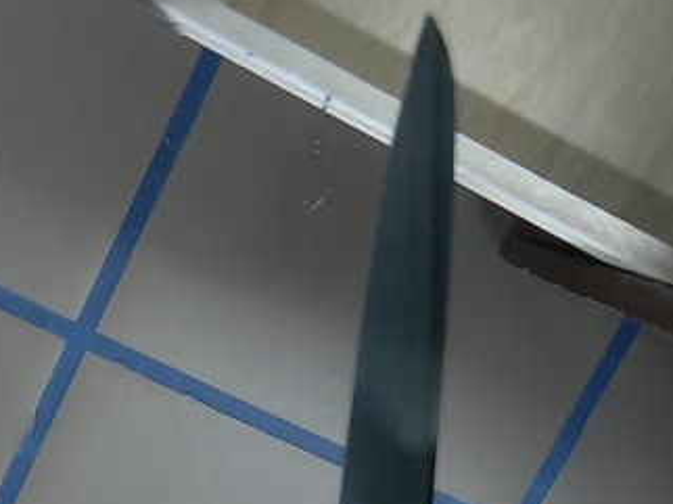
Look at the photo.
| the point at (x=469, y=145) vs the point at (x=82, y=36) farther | the point at (x=82, y=36) |
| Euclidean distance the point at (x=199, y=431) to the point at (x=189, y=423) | 0.7 cm |
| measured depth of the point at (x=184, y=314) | 45.8 cm |
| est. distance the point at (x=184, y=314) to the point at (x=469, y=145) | 21.1 cm |
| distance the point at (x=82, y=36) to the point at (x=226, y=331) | 14.9 cm |
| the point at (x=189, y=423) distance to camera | 46.5 cm |
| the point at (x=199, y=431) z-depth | 46.6 cm |
